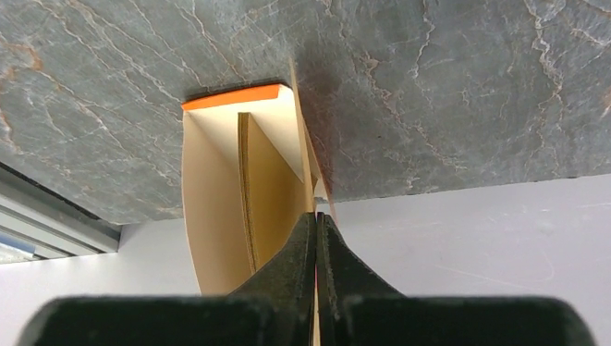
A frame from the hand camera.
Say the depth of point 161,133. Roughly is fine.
The depth is 8 inches.
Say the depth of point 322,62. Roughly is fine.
The depth is 7 inches.
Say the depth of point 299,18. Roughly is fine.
The depth is 6 inches.
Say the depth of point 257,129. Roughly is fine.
The depth is 8 inches.
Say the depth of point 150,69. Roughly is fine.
The depth is 7 inches.
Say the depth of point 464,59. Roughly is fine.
The depth is 7 inches.
